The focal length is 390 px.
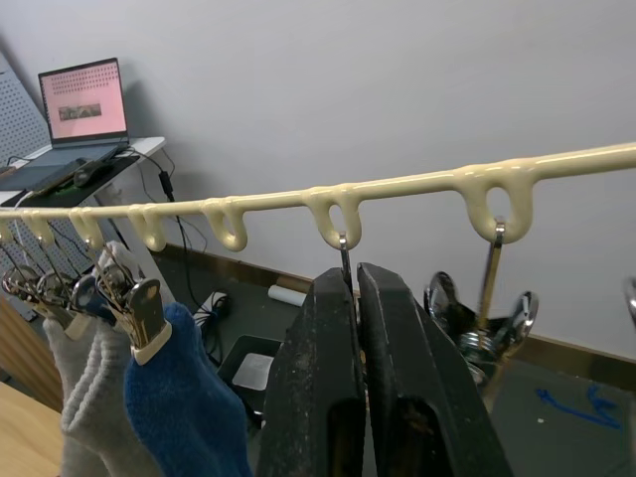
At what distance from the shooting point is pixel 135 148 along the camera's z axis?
1068 mm

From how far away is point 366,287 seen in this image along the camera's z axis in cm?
8.9

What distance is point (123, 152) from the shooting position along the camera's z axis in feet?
3.498

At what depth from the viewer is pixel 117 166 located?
3.213 feet

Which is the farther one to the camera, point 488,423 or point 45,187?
point 45,187

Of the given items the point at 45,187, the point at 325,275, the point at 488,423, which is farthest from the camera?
the point at 45,187

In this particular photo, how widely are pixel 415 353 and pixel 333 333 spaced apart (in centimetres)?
1.4

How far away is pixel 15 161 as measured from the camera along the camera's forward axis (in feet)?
3.992

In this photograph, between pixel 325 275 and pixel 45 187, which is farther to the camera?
pixel 45 187

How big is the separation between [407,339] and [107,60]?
126.0 centimetres

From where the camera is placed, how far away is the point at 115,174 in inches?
37.53

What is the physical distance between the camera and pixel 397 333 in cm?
6.9

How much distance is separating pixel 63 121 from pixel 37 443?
110.3cm

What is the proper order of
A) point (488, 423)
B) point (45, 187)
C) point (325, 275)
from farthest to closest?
point (45, 187) > point (325, 275) > point (488, 423)

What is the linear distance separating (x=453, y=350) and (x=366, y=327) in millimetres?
18

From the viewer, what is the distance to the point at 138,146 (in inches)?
42.19

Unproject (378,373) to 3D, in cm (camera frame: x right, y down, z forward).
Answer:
(1.0, 2.3, 6.7)

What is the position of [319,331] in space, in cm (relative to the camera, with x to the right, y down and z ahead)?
(0.0, 1.7, 6.9)

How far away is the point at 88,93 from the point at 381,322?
1320mm

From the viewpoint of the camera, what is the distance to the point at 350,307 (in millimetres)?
76

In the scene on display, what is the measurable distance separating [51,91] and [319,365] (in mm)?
1457

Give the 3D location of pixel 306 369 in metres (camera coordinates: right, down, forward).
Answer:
(-0.002, 0.021, 0.063)
